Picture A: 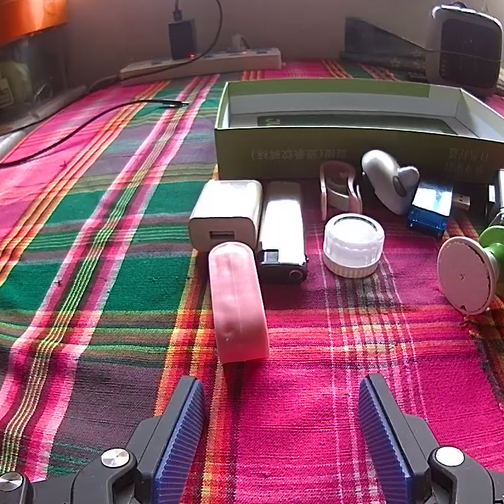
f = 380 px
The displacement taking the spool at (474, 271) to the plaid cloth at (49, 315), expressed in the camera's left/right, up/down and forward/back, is 18.9 cm to the left, 2.0 cm down and 1.7 cm forward.
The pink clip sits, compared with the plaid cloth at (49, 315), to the right in the photo.
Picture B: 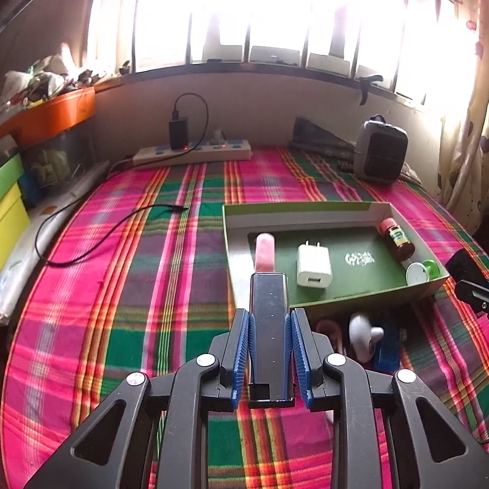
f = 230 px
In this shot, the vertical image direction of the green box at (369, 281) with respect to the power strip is down.
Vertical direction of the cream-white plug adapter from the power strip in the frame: down
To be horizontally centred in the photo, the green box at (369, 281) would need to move left.
